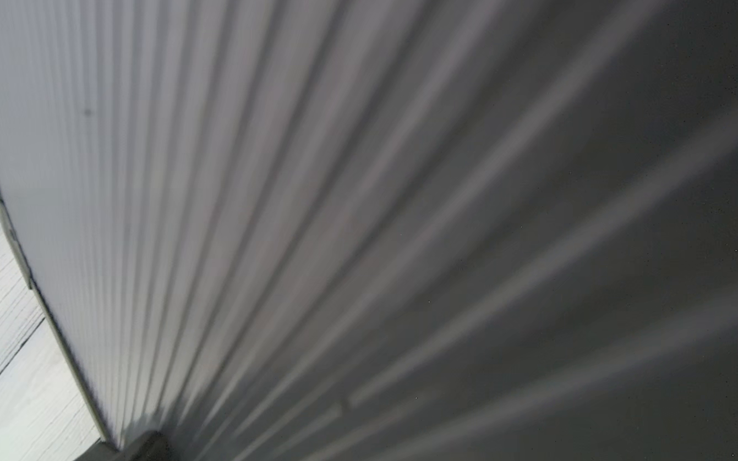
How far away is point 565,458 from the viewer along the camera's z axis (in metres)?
0.05

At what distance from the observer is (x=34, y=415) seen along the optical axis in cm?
48.6

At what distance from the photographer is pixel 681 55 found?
3.4cm

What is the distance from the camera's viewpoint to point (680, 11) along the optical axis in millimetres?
33

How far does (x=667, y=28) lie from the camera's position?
3.4 cm

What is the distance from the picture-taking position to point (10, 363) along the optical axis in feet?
1.59

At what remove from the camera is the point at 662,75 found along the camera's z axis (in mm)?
35
